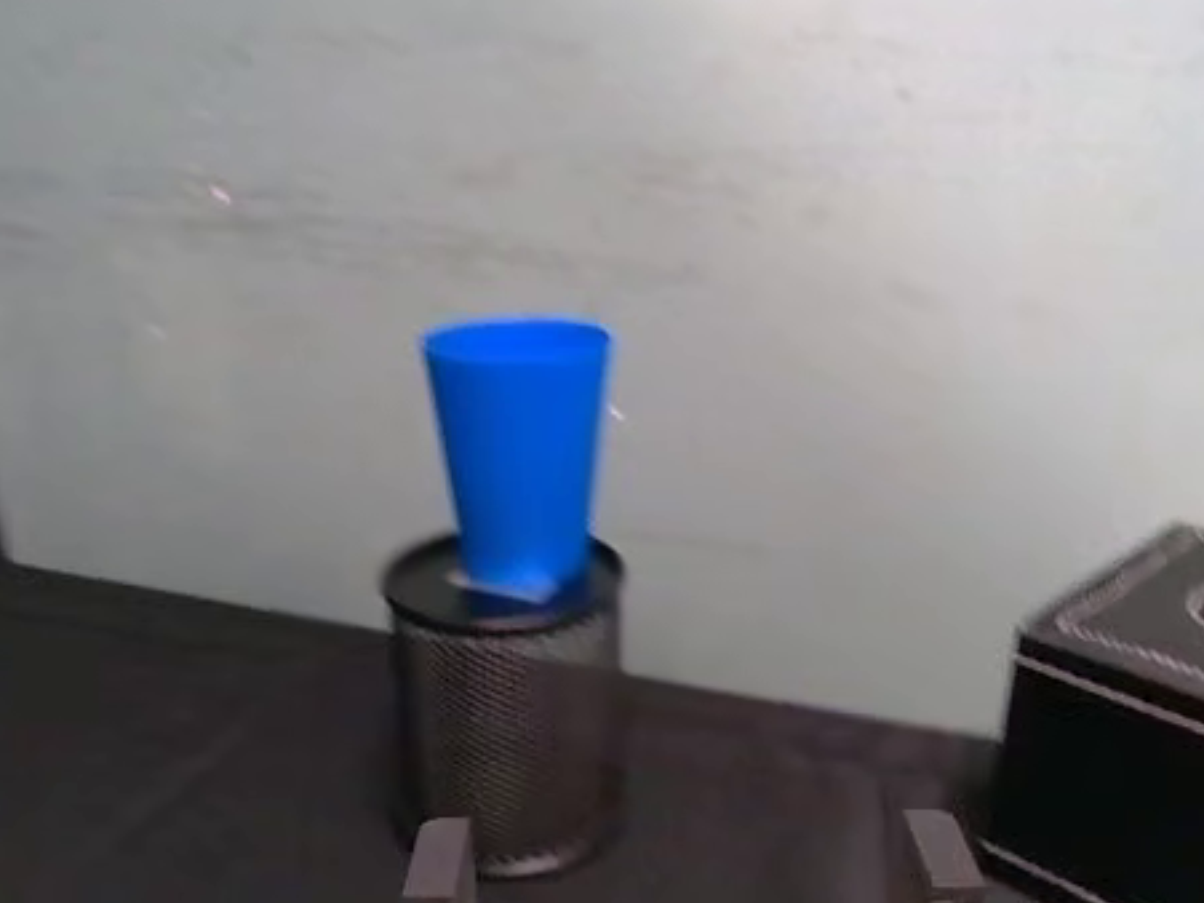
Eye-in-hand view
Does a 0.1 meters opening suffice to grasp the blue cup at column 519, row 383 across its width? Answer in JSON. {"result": true}
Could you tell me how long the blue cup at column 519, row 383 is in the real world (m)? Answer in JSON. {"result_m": 0.098}
